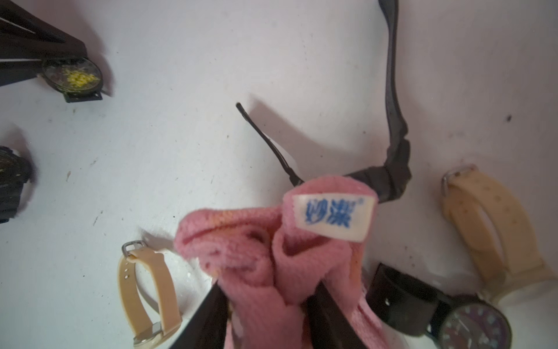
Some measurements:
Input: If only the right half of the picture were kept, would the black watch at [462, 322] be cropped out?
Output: no
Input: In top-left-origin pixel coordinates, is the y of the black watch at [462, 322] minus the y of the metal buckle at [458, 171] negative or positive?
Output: positive
